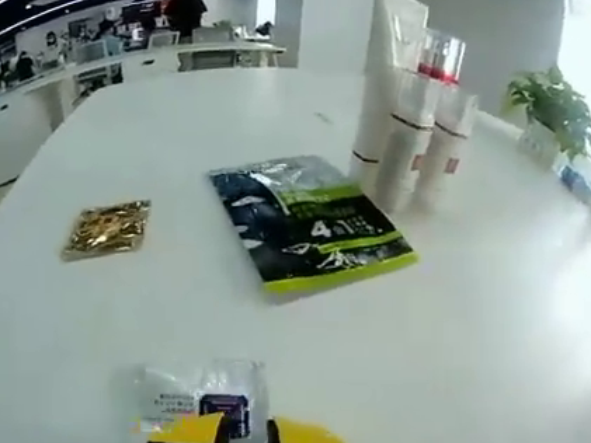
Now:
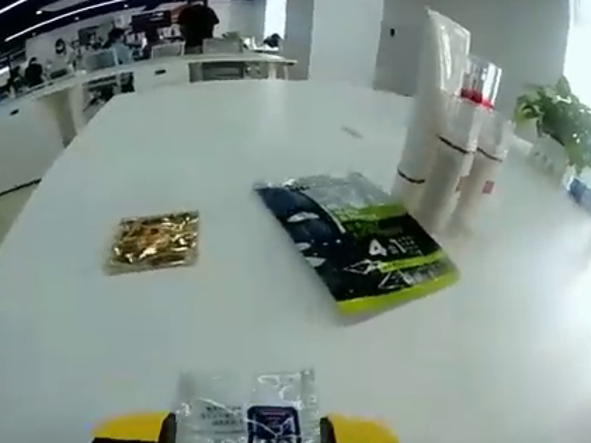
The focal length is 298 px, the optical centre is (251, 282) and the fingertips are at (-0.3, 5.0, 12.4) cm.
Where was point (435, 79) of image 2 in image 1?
[387, 54]
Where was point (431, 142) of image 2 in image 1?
[384, 119]
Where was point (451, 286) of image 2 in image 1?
[406, 267]
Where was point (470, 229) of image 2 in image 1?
[434, 209]
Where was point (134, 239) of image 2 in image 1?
[89, 228]
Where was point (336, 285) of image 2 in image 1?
[268, 266]
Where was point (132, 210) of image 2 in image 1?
[93, 202]
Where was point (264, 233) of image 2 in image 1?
[210, 218]
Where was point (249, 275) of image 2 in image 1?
[187, 258]
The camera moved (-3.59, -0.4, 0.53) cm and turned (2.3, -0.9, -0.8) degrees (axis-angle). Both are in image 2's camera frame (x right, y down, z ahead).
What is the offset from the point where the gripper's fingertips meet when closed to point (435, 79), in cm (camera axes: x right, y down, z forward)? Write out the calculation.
In image 1: (387, 54)
Lens distortion: too large to triangulate
Estimated depth ≈ 15.0 cm
Right of the camera ≈ 13.8 cm
Down from the camera ≈ -15.2 cm
Offset = (right, down, depth) − fingertips = (13.8, -15.2, 15.0) − (-0.3, 5.0, 12.4) = (14.1, -20.2, 2.6) cm
If I closed now, would that point be between the fingertips? no
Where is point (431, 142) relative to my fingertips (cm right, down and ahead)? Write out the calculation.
In image 1: (384, 119)
Lens distortion: too large to triangulate
Estimated depth ≈ 18.2 cm
Right of the camera ≈ 14.1 cm
Down from the camera ≈ -11.0 cm
Offset = (right, down, depth) − fingertips = (14.1, -11.0, 18.2) − (-0.3, 5.0, 12.4) = (14.4, -16.0, 5.8) cm
If I closed now, would that point be between the fingertips? no
